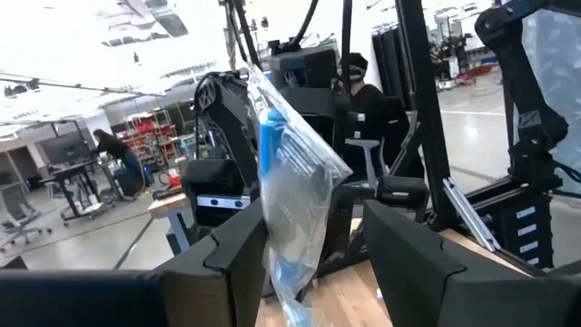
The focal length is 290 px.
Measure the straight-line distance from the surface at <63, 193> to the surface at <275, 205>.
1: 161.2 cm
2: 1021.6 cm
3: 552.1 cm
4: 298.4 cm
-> 3
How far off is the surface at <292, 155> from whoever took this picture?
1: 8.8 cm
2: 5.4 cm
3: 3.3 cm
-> 1
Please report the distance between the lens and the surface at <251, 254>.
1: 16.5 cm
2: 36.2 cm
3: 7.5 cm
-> 3
